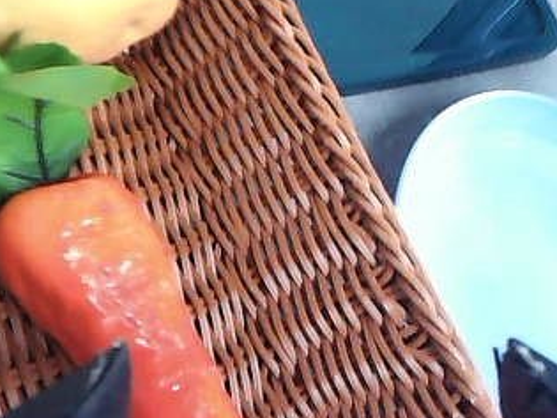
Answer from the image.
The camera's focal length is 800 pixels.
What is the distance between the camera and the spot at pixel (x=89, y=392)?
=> About 93 millimeters.
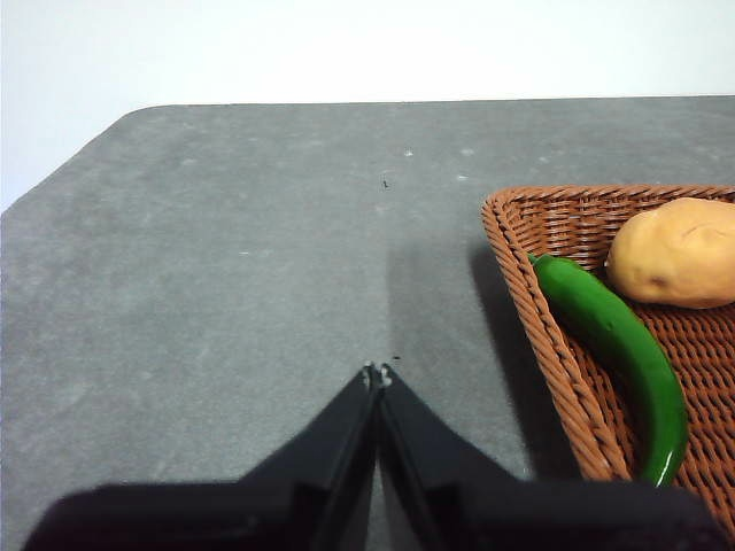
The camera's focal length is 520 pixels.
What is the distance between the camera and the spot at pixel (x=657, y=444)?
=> About 222 millimeters.
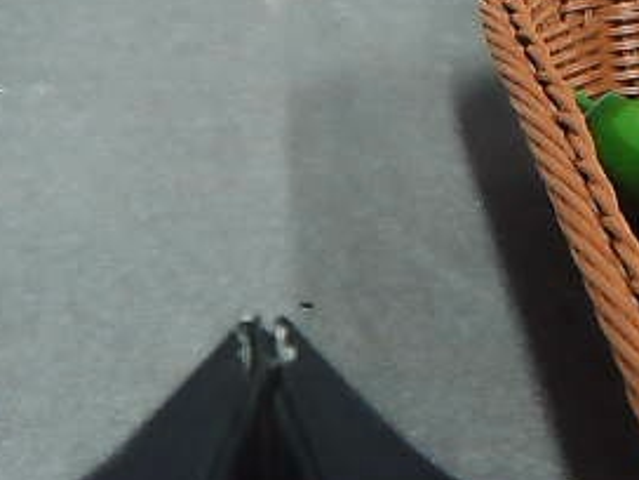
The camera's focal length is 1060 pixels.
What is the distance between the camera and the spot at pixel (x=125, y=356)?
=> About 290 millimeters.
